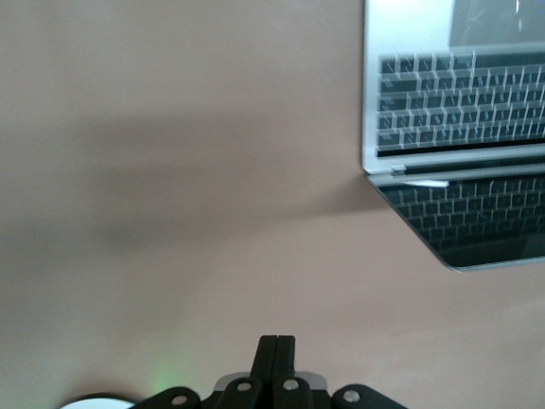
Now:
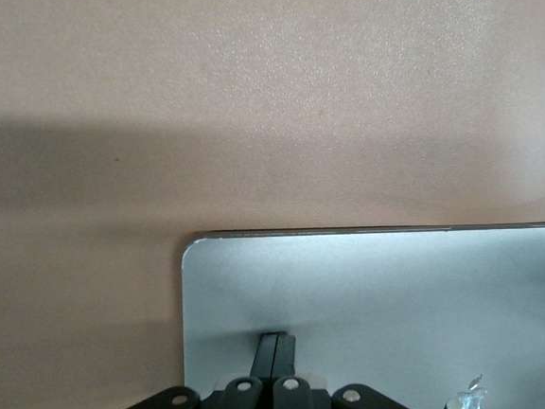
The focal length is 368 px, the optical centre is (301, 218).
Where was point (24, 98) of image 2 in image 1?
out of view
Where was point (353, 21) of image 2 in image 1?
out of view
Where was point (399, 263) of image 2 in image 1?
out of view
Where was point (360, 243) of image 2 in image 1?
out of view
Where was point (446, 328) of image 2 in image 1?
[503, 11]
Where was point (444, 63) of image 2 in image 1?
out of view
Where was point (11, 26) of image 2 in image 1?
out of view
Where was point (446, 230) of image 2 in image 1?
out of view
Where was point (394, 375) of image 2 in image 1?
[471, 42]
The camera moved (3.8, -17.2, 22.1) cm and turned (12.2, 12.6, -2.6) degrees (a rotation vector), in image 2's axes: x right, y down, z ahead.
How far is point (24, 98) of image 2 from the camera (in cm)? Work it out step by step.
In image 1: out of view, so can't triangulate
Estimated depth ~ 12.1 cm
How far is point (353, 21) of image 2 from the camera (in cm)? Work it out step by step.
In image 1: out of view, so can't triangulate
Estimated depth ~ 14.7 cm
